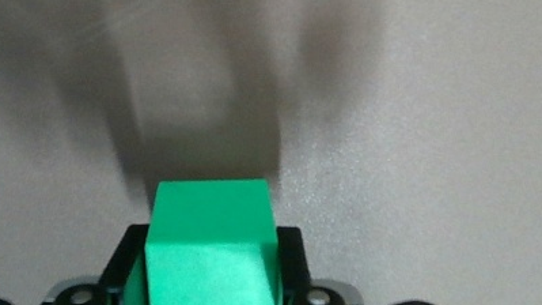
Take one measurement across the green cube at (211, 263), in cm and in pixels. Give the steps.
Actual span: about 3.4 cm
Opposite edges: (147, 266), (278, 261)
Apparent span = sqrt((278 - 147)^2 + (266 - 261)^2) = 131 px
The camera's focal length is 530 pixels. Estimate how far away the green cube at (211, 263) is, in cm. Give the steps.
Depth = focal length * actual span / apparent span = 530 * 3.4 / 131 = 13.8 cm
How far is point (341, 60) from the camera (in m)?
0.15
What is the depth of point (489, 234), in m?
0.17
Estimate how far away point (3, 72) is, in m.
0.16
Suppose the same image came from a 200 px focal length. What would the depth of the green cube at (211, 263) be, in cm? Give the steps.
Depth = focal length * actual span / apparent span = 200 * 3.4 / 131 = 5.2 cm
